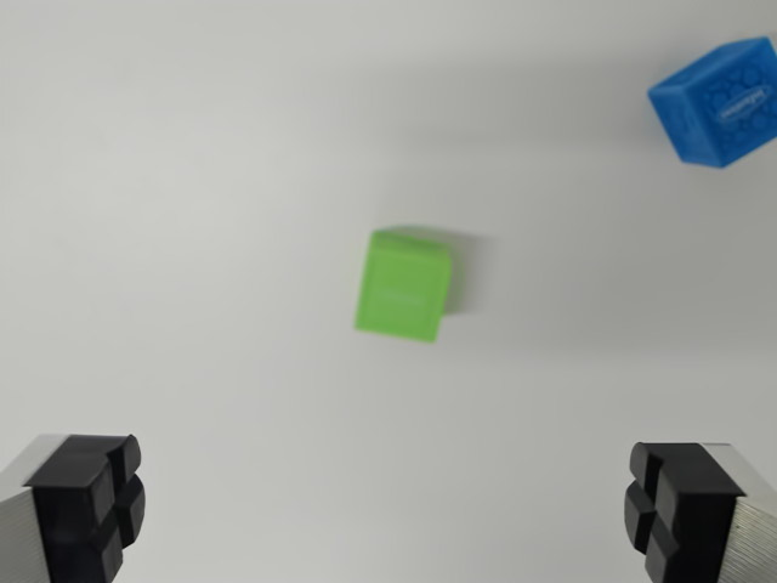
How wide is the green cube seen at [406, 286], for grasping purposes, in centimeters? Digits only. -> 5.4
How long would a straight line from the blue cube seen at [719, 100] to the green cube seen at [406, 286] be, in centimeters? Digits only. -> 20.7
